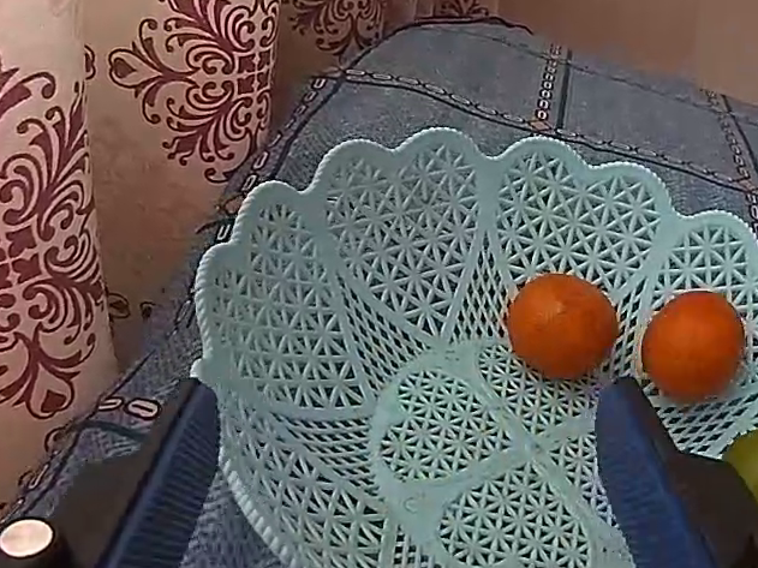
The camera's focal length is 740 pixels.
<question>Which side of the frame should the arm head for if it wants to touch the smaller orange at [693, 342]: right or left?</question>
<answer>right</answer>
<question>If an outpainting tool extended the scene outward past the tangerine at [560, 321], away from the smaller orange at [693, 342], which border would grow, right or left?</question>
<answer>left</answer>
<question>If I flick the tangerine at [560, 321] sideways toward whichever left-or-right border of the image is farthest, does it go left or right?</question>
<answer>left</answer>
